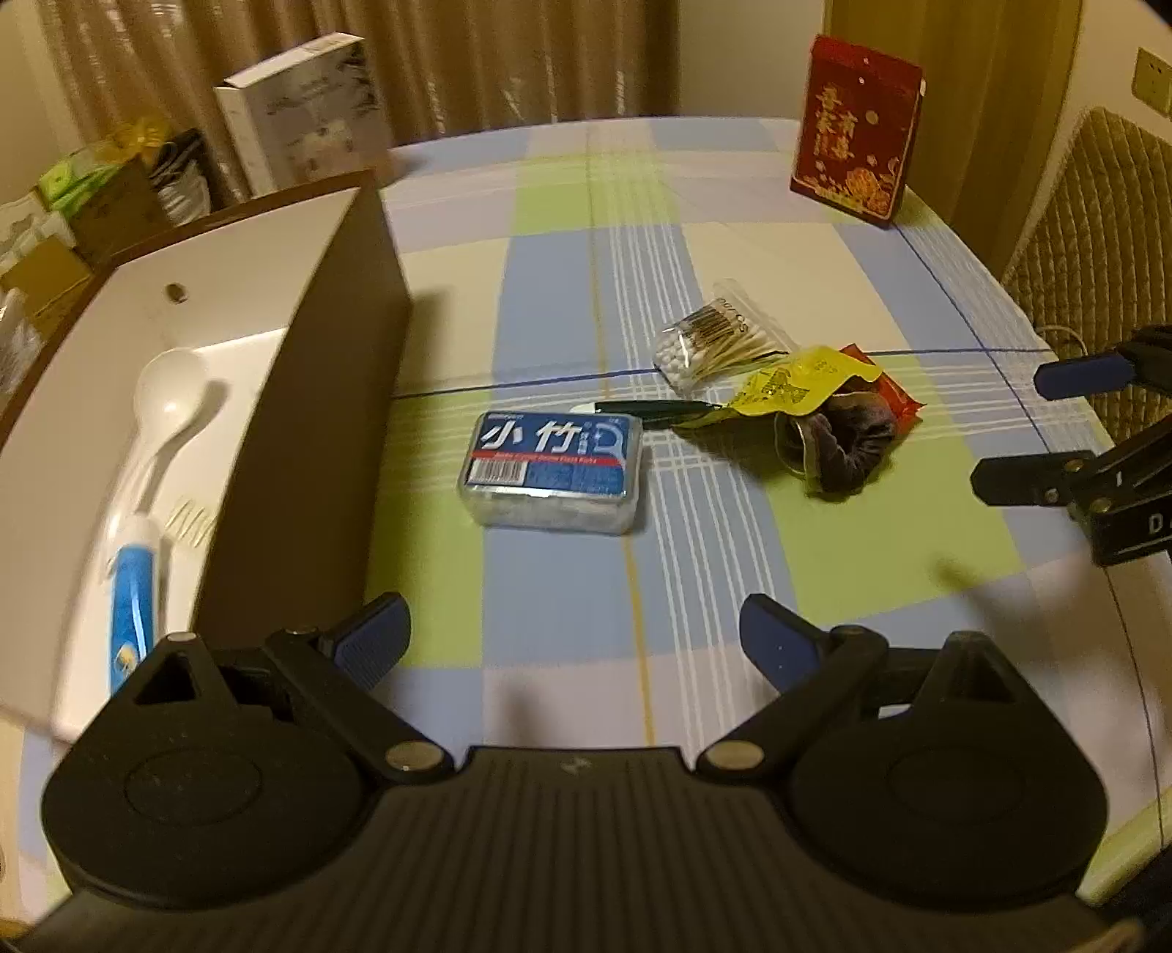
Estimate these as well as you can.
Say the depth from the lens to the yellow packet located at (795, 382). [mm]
Roughly 267 mm from the viewpoint.

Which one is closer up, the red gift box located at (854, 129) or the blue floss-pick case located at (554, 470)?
The closer one is the blue floss-pick case.

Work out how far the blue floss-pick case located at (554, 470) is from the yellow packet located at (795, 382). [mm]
My estimate is 132 mm.

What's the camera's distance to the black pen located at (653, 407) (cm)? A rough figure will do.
It's 30 cm away.

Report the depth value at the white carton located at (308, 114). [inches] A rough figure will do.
Roughly 16 in from the viewpoint.

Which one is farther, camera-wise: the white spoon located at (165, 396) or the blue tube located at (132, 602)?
The white spoon is farther.

